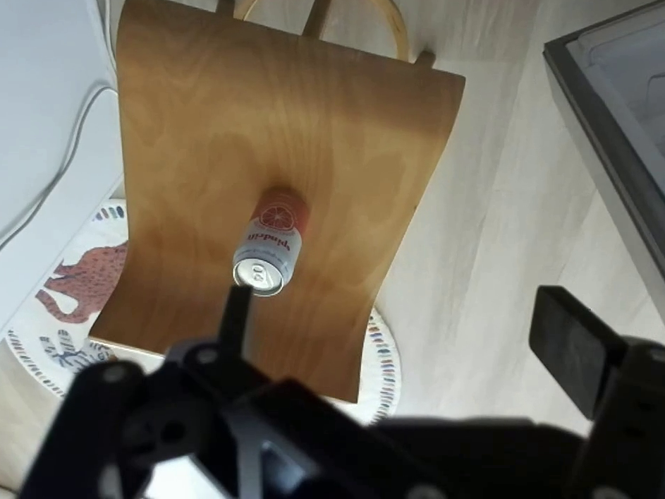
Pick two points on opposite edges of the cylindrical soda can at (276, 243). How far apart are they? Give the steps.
Real size ≈ 6.3 cm
Edges: (246, 230), (298, 253)
Apparent size = sqrt((298 - 246)^2 + (253 - 230)^2) = 57 px
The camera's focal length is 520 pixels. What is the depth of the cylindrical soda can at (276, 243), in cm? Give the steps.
Distance from the camera = focal length * real size / apparent size = 520 * 6.3 / 57 = 57.5 cm
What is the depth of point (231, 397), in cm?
9.9
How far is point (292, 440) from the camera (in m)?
0.08
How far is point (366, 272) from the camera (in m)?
0.67
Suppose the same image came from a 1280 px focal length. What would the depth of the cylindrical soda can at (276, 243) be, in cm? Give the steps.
Distance from the camera = focal length * real size / apparent size = 1280 * 6.3 / 57 = 141.5 cm
